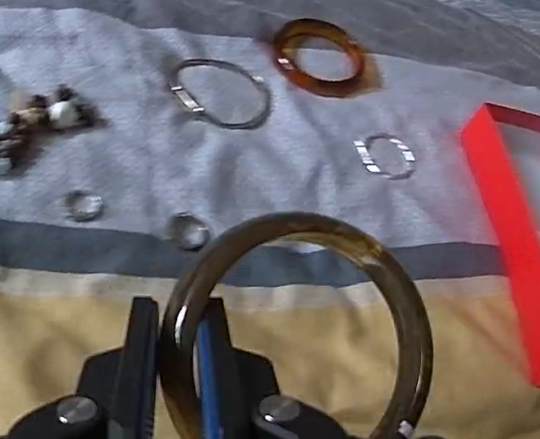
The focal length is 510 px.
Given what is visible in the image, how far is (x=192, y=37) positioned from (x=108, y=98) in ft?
0.31

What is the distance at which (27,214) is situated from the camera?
0.745 feet

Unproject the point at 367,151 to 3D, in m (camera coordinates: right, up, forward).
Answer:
(0.067, 0.045, 0.339)

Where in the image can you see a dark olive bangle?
(400, 284)

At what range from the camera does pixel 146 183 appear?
0.871ft

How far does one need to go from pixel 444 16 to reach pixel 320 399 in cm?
44.7

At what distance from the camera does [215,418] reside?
0.276ft

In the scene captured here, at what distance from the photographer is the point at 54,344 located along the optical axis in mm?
199

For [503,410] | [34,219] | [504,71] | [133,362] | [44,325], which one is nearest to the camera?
[133,362]

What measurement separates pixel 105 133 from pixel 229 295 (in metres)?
0.12

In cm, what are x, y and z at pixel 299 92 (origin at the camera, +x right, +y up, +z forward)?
(2.2, 9.0, 35.5)

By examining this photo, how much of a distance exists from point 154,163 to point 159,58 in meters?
0.09

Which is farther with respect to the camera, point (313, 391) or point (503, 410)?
point (503, 410)

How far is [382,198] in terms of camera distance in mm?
318

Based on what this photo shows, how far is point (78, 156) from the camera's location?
25.8cm

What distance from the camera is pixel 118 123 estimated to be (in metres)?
0.28

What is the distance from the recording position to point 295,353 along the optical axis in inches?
9.53

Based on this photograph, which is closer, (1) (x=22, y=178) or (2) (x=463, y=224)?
(1) (x=22, y=178)
